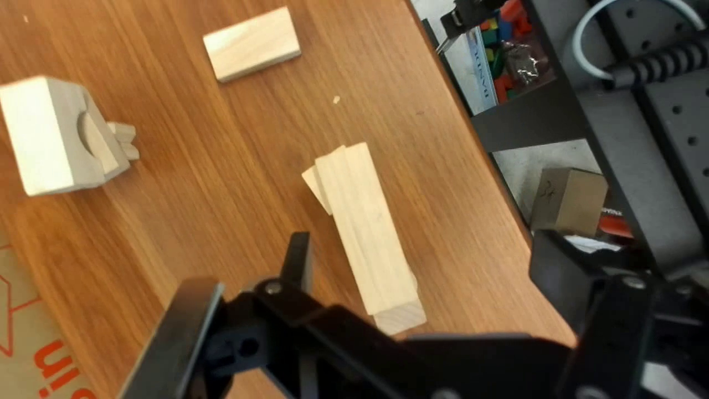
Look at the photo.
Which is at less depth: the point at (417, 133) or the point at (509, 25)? The point at (417, 133).
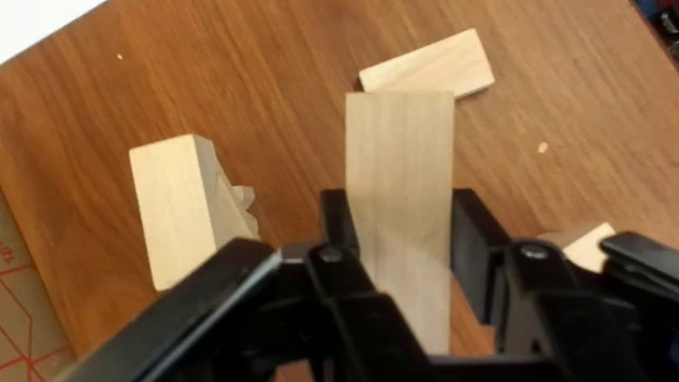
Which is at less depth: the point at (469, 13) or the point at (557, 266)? The point at (557, 266).
